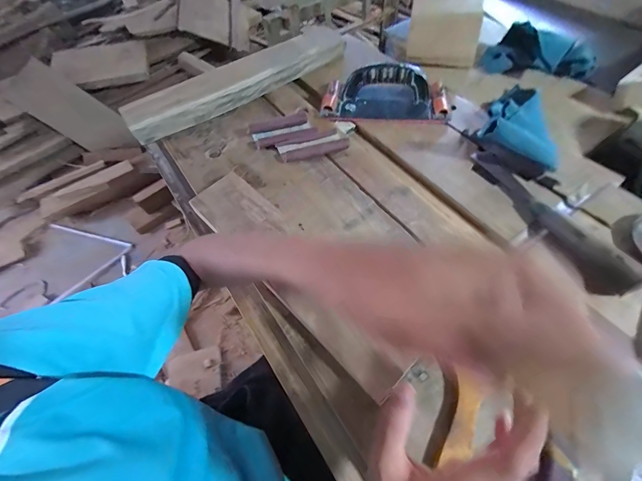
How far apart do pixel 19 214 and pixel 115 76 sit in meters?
0.905

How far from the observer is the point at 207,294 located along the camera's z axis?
52.36 inches

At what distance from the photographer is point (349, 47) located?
0.665 meters

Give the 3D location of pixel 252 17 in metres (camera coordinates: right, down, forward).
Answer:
(-0.443, -1.440, 1.970)

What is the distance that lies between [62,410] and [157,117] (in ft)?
1.577

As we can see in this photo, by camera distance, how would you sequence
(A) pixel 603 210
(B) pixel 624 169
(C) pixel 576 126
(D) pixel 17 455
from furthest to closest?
1. (B) pixel 624 169
2. (C) pixel 576 126
3. (A) pixel 603 210
4. (D) pixel 17 455

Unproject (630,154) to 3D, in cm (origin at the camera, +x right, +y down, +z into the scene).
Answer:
(61.6, -17.2, 60.9)

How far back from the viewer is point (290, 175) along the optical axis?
0.472m

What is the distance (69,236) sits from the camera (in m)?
1.595

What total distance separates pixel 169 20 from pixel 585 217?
250.1 centimetres

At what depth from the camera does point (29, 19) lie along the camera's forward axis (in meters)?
1.879

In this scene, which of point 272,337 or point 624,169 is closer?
point 272,337

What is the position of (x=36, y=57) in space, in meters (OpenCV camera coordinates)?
(-1.650, -1.062, 1.767)

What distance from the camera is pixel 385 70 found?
50.1cm

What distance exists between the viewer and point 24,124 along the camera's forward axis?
5.411 feet

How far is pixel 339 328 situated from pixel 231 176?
267mm

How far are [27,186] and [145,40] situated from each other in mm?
1090

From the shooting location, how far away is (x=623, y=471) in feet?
0.830

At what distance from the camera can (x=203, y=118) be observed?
0.554 metres

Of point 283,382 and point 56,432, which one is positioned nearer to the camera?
point 56,432

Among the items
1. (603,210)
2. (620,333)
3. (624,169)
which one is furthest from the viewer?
(624,169)

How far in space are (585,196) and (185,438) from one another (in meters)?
0.549

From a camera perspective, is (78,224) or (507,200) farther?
(78,224)
